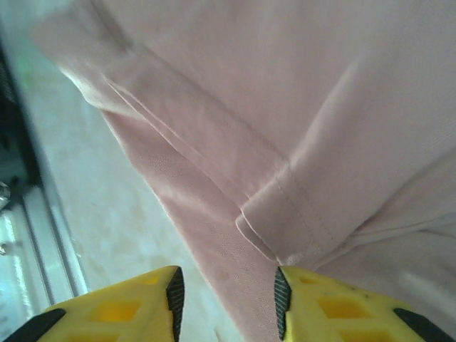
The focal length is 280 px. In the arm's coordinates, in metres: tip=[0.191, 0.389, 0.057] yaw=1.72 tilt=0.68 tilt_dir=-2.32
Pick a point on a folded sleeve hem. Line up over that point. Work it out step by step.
Folded sleeve hem: pixel (285, 214)
Where the gripper would land: (260, 261)
Offset right in the image ≈ 0.011 m
Offset up in the image ≈ 0.020 m
Image right, in the arm's axes = (cos(yaw), sin(yaw)) = (cos(1.72), sin(1.72)) = (-0.149, 0.989)
Image up, in the arm's axes = (-sin(yaw), cos(yaw)) = (-0.989, -0.149)
Move = offset right × image right + offset up × image up = 0.011 × (-0.149, 0.989) + 0.020 × (-0.989, -0.149) = (-0.021, 0.008) m
New position = tip + move = (0.191, 0.389) + (-0.021, 0.008) = (0.170, 0.397) m
Distance to move = √((-0.021)² + 0.008²) = 0.022 m
Lined up already (within 0.02 m)? 0.022 ≥ 0.02, so no
